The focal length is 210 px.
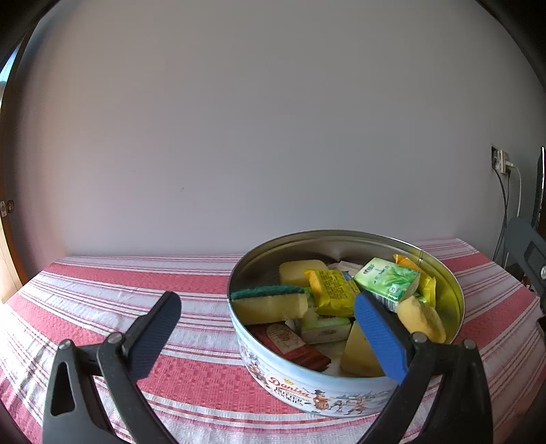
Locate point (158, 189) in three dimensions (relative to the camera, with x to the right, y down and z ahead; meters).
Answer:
(-0.200, -0.079, 0.341)

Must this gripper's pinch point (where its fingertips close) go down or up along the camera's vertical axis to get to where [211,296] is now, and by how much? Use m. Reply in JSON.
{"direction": "down", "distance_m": 0.059}

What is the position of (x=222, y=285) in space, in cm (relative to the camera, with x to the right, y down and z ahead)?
(-7.2, 8.2, 31.8)

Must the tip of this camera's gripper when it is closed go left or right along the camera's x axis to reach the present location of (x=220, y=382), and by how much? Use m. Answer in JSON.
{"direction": "left", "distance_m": 0.049}

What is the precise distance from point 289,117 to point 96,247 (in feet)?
1.667

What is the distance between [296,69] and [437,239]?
488mm

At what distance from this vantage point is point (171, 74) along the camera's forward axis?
0.263 metres

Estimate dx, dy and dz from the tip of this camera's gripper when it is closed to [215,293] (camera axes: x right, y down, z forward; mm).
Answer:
(-79, 56, 169)

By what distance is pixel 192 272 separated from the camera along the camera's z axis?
355mm

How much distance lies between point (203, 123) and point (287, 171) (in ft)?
0.541

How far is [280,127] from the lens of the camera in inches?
12.25

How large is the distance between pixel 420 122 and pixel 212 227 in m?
0.462

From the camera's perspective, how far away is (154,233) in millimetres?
372

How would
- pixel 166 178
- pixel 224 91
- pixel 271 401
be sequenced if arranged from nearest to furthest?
pixel 271 401
pixel 224 91
pixel 166 178

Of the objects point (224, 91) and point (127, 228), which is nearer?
point (224, 91)

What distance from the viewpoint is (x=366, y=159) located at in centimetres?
33.2

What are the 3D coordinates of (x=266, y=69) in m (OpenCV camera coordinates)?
(-0.004, -0.268, 0.269)

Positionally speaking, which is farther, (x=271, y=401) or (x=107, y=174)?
(x=107, y=174)

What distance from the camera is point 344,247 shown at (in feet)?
0.898

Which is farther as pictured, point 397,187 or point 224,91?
point 397,187

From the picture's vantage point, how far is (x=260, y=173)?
34.0cm

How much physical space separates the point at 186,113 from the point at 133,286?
1.015 feet

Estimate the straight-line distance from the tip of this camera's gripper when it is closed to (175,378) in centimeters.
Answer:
15.5

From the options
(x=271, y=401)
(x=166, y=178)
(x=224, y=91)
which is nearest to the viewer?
(x=271, y=401)

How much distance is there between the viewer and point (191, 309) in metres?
0.262

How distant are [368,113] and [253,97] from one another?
0.654ft

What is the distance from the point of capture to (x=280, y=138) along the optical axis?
1.045 feet
